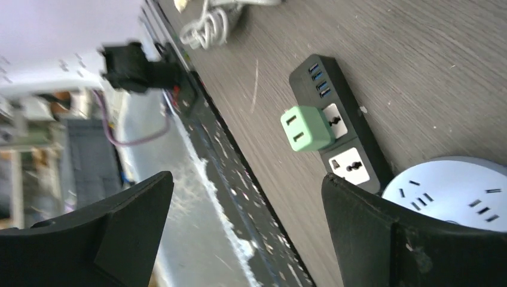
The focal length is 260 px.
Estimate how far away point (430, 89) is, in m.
0.223
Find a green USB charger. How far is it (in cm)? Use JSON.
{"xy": [305, 124], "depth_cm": 23.7}
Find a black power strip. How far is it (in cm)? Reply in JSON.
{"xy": [353, 156], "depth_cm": 25.0}
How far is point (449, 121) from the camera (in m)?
0.214
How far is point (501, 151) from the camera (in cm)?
19.1
